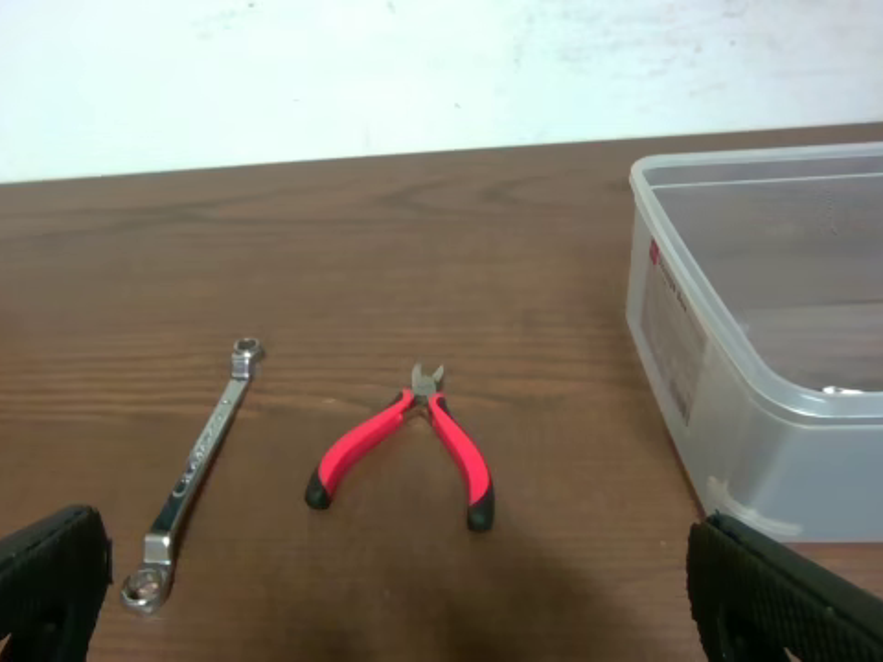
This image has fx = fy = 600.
To look directly at the wrench located at (148,585), should a person sharing the camera's viewpoint turn right or left?
Left
Seen from the camera, does reaching the wrench located at (148,585) from its left put the hand between the red pliers located at (361,440) and the wrench located at (148,585)?
No
